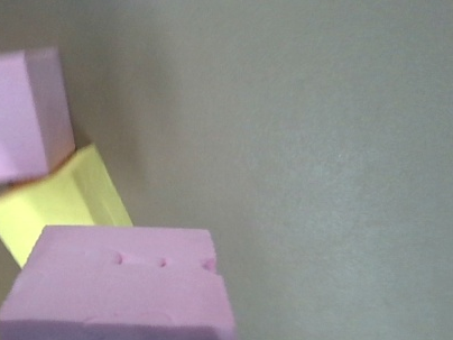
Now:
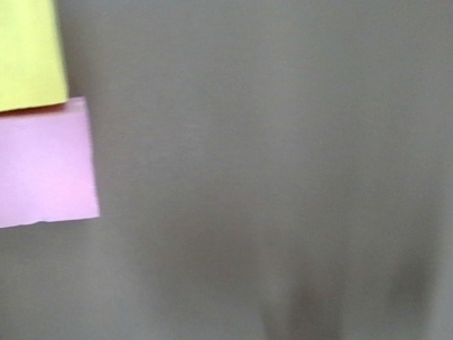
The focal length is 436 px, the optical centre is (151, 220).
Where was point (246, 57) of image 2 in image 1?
[296, 142]
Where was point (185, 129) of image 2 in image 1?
[244, 218]
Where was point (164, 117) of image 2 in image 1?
[220, 210]
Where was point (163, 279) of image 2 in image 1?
out of view
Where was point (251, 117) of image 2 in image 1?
[314, 197]
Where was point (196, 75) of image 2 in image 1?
[246, 168]
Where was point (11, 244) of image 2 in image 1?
hidden
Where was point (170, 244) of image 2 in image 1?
[249, 322]
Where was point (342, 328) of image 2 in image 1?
out of view
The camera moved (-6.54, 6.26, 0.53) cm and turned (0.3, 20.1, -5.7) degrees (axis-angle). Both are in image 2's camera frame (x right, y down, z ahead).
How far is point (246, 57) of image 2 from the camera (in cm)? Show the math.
Match in image 1: (296, 142)
Lens distortion: small
With the camera's turn undone = (296, 142) rotated by (-0.3, -20.1, 5.7) degrees = (145, 155)
Parallax in x = 145 - 246 = -101 px
Pixels from centre = 145 - 151 = -6 px
Depth = (focal length × move right - pixels from centre × move ahead) / parallax = (436 × (-6.54) - (-6) × 0.53) / (-101) = (-2851.44 - (-3.18)) / (-101) = -2848.26 / (-101) = 28.2 cm
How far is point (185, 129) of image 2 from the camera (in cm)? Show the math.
Match in image 1: (244, 218)
Lens distortion: small
With the camera's turn undone = (244, 218) rotated by (-0.3, -20.1, 5.7) degrees = (89, 222)
Parallax in x = 89 - 185 = -96 px
Pixels from centre = 89 - 151 = -62 px
Depth = (focal length × move right - pixels from centre × move ahead) / parallax = (436 × (-6.54) - (-62) × 0.53) / (-96) = (-2851.44 - (-32.86)) / (-96) = -2818.58 / (-96) = 29.4 cm
